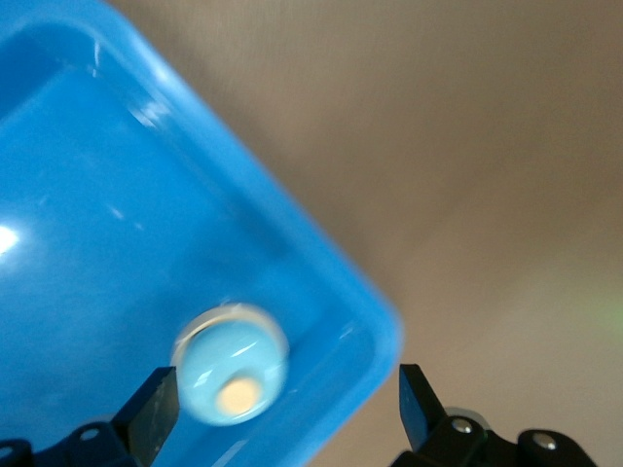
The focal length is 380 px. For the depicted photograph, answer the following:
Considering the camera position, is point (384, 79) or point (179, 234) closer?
point (179, 234)

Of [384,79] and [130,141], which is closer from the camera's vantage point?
[130,141]

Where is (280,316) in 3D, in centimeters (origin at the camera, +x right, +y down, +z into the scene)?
(-2.0, 5.1, 23.5)

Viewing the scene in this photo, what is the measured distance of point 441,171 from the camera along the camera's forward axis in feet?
0.824

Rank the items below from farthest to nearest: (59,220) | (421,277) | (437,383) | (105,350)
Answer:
(437,383)
(421,277)
(105,350)
(59,220)

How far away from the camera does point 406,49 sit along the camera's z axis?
0.738 feet

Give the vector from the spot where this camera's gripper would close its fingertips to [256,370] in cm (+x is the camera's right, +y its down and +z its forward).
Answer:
(-1.9, 1.1, 3.4)

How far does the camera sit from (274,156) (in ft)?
0.701

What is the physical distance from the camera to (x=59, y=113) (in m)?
0.174

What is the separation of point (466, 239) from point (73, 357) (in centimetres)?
25.7

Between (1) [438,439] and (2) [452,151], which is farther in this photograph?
(2) [452,151]

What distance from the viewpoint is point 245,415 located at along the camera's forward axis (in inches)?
7.72

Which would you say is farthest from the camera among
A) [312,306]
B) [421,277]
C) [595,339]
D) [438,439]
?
[595,339]

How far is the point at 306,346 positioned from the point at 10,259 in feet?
0.550

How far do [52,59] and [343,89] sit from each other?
14.2 cm

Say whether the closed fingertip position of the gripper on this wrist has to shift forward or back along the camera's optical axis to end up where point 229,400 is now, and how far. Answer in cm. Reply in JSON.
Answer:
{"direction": "forward", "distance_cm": 2.7}

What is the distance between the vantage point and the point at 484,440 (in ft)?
0.323

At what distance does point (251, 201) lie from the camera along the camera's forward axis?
0.186m

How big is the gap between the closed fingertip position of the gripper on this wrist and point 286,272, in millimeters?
75

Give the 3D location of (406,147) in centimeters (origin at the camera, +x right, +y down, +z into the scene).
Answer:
(5.9, -5.6, 23.9)

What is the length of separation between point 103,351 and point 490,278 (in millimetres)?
264

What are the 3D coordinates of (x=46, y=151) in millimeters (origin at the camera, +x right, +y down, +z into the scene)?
(-126, -40, 176)

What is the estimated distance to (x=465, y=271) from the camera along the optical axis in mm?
276

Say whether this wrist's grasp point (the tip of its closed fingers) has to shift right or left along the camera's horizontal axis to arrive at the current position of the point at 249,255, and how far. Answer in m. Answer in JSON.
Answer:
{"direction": "left", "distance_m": 0.026}

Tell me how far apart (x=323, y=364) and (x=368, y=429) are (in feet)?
0.253

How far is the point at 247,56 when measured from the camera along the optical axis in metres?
0.198
